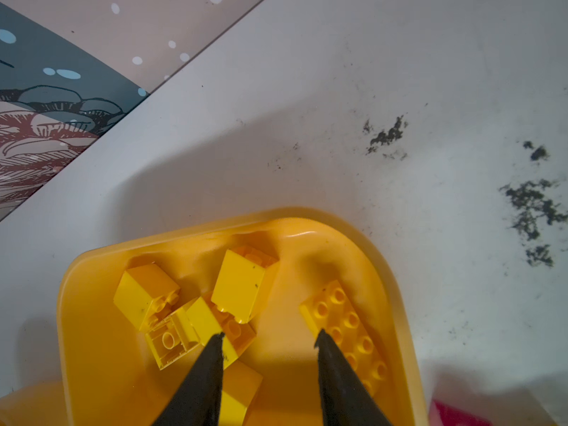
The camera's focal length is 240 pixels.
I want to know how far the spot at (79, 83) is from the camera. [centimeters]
20.9 centimeters
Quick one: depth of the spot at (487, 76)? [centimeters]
15.1 centimeters
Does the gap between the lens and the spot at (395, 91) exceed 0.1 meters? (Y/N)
Y
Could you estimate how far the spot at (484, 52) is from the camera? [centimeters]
15.1 centimeters
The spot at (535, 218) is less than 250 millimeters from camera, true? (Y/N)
Y
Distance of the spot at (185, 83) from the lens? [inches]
8.6 inches
